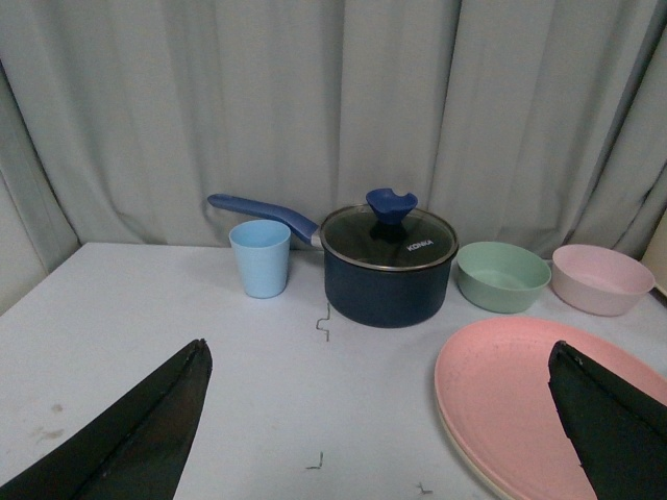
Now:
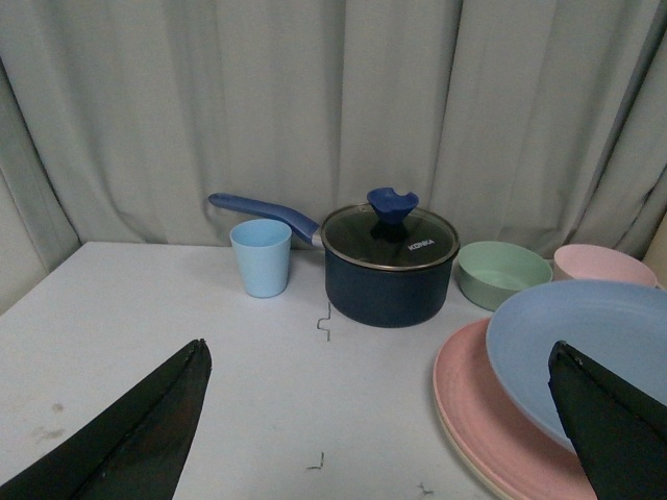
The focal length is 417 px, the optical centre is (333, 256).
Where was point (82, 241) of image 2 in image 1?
[82, 242]
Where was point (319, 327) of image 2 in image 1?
[318, 328]
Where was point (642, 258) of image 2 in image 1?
[640, 259]
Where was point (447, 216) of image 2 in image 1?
[446, 216]
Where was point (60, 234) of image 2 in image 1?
[60, 236]
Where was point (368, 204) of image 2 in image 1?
[367, 205]
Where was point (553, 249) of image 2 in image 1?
[552, 249]
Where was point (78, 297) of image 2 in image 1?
[78, 298]
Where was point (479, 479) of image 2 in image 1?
[478, 479]
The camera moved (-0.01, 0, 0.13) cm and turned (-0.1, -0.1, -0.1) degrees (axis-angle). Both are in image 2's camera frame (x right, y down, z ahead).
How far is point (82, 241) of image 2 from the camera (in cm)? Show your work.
Match in image 1: (82, 242)
Lens distortion: small
Corrected for the turn = (82, 242) rotated by (0.1, 0.1, 0.1) degrees = (83, 241)
Shift in x = 83 − 82 = 1 px, too small to triangulate
Depth by eye ≈ 66.1 cm
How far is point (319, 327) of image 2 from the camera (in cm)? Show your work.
Match in image 1: (318, 328)
Lens distortion: small
Corrected for the turn = (318, 328) rotated by (0.1, 0.1, 0.1) degrees = (319, 327)
Shift in x = 319 − 319 = 0 px, too small to triangulate
Depth by eye ≈ 50.2 cm
